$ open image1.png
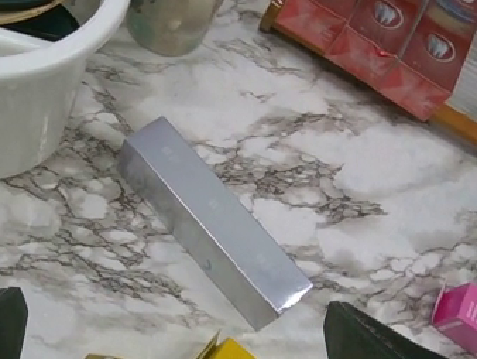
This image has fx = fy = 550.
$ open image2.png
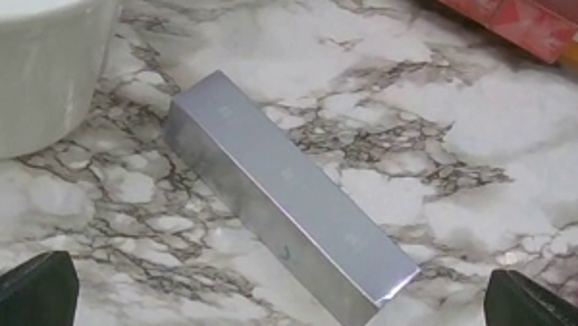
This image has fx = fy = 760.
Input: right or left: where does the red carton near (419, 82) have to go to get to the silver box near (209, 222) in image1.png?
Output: left
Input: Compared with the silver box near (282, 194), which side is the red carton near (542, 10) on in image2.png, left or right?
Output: right
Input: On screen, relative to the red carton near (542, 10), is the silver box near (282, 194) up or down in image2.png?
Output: down
